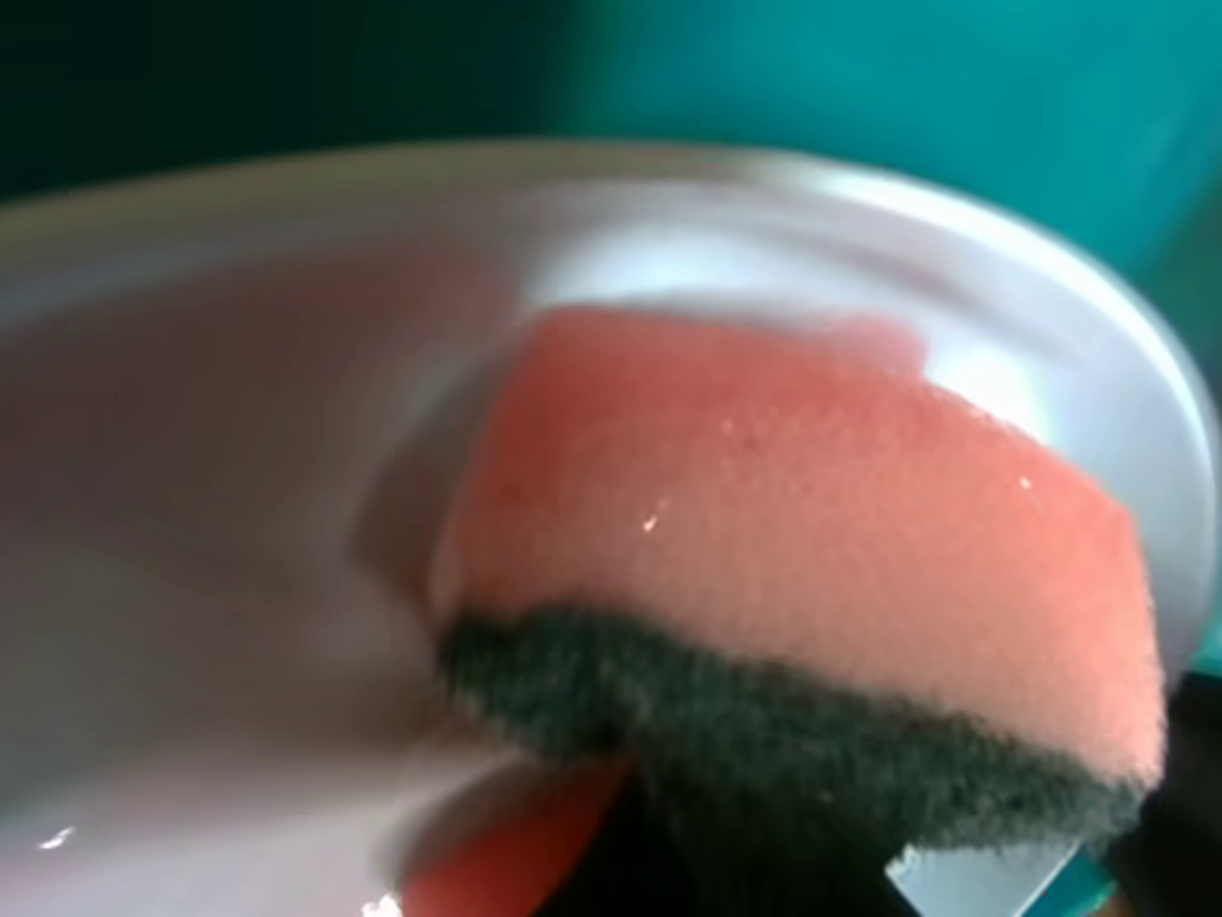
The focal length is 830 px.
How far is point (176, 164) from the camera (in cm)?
5.7
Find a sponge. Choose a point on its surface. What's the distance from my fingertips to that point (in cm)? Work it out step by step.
Where the fingertips would meet: pixel (715, 753), depth ≈ 9.5 cm
Sponge: pixel (790, 594), depth ≈ 7.4 cm
Ahead = object depth − fingertip depth = 7.4 − 9.5 = -2.1 cm
Right of the fingertips ≈ 0.7 cm
Down from the fingertips ≈ -2.2 cm
Straight-line distance = √(ahead² + right² + down²) = √((-2.1)² + 0.7² + (-2.2)²) = 3.1 cm
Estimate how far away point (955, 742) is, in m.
0.075
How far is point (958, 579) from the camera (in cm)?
7.8
